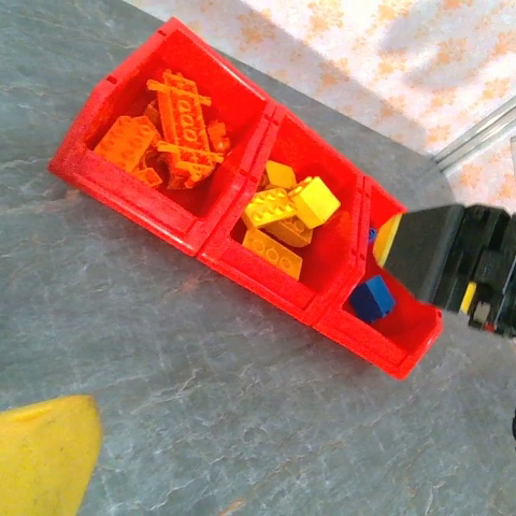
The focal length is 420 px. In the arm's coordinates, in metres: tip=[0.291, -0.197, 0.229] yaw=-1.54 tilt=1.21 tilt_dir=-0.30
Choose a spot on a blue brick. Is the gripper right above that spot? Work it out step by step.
Blue brick: at (372, 300)
Going straight down, the gripper lands at: (49, 506)
Error right in the image ≈ 0.243 m
Error up in the image ≈ 0.206 m
Image right, in the arm's axes = (cos(yaw), sin(yaw)) = (cos(-1.54), sin(-1.54)) = (0.031, -1.000)
Image up, in the arm's axes = (-sin(yaw), cos(yaw)) = (1.000, 0.031)
Move = error right × image right + error up × image up = 0.243 × (0.031, -1.000) + 0.206 × (1.000, 0.031) = (0.214, -0.237) m
Goal = tip + move = (0.291, -0.197) + (0.214, -0.237) = (0.505, -0.434) m
Distance to move = √(0.214² + (-0.237)²) = 0.319 m
Lined up (within 0.02 m)? 0.319 ≥ 0.02, so no
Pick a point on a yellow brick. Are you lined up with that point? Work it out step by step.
Yellow brick: at (257, 241)
Going straight down, the gripper lands at: (49, 506)
Error right in the image ≈ 0.100 m
Error up in the image ≈ 0.217 m
Image right, in the arm's axes = (cos(yaw), sin(yaw)) = (cos(-1.54), sin(-1.54)) = (0.031, -1.000)
Image up, in the arm's axes = (-sin(yaw), cos(yaw)) = (1.000, 0.031)
Move = error right × image right + error up × image up = 0.100 × (0.031, -1.000) + 0.217 × (1.000, 0.031) = (0.220, -0.093) m
Goal = tip + move = (0.291, -0.197) + (0.220, -0.093) = (0.511, -0.290) m
Distance to move = √(0.220² + (-0.093)²) = 0.239 m
Lined up (within 0.02 m)? 0.239 ≥ 0.02, so no
